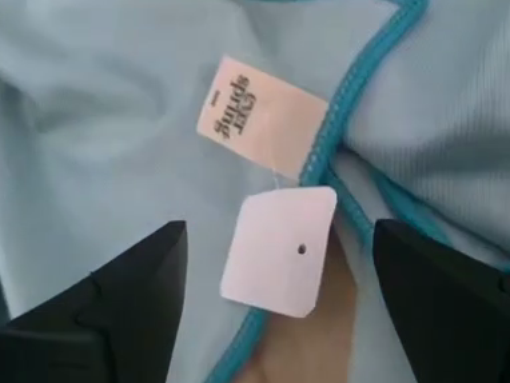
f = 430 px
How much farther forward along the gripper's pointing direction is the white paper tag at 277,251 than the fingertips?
Around 1.2 cm
